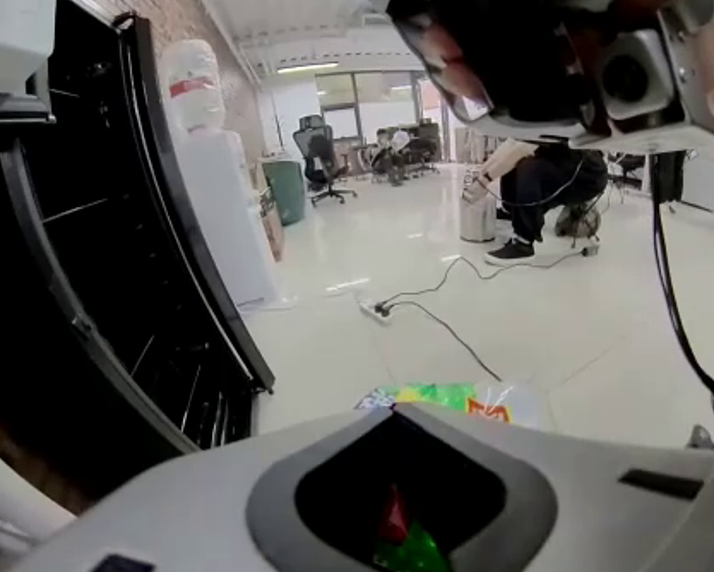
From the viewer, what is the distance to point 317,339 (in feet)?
3.52

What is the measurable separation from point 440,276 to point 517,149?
0.81m

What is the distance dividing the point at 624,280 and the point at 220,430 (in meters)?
1.77

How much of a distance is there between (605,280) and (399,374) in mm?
1141

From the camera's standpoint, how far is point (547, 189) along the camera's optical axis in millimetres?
1091

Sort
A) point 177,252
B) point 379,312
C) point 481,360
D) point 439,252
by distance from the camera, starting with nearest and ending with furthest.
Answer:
point 177,252, point 481,360, point 379,312, point 439,252

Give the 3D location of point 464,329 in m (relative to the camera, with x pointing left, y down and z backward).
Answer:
(-0.413, 0.171, -0.933)

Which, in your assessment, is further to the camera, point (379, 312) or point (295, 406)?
point (379, 312)

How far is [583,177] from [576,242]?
0.45m

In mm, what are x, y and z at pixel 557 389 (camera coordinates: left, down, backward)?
(-592, 318, -612)

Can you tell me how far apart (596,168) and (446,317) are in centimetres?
117.0

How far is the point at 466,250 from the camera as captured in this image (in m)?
1.50

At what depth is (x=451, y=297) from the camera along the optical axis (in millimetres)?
1130

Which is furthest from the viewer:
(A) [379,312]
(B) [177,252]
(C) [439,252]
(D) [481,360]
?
(C) [439,252]

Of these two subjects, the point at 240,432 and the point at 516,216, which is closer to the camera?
the point at 240,432

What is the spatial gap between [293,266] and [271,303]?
43.9 centimetres

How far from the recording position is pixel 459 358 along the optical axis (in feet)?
2.70

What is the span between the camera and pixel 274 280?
147.1 cm

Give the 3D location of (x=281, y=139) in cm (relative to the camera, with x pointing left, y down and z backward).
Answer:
(130.7, -245.4, -395.7)

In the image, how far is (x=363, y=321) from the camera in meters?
1.12

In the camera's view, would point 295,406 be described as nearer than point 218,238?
Yes

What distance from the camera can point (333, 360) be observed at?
3.114ft

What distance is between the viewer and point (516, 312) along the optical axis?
944 mm
